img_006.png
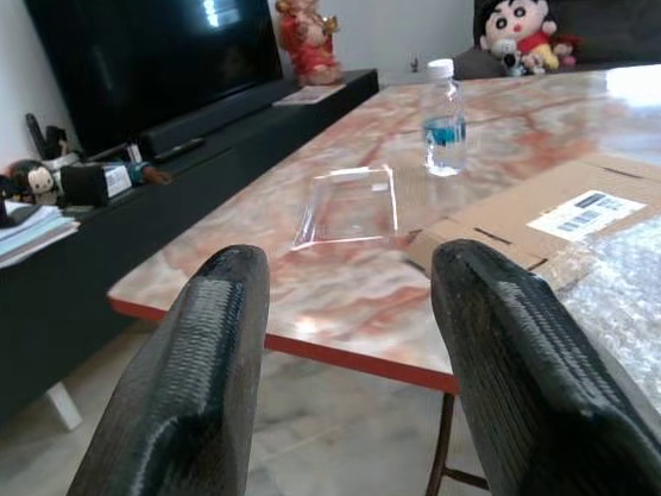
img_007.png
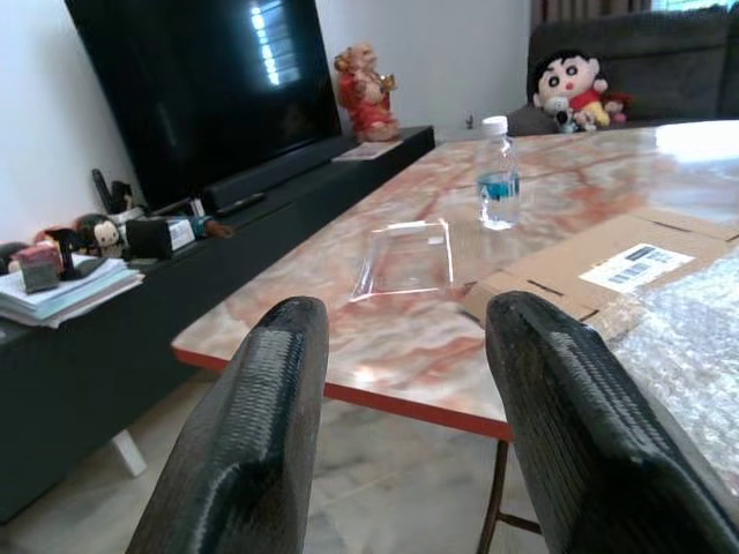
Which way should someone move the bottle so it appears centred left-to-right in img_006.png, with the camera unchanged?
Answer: left
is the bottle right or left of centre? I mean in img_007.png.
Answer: right
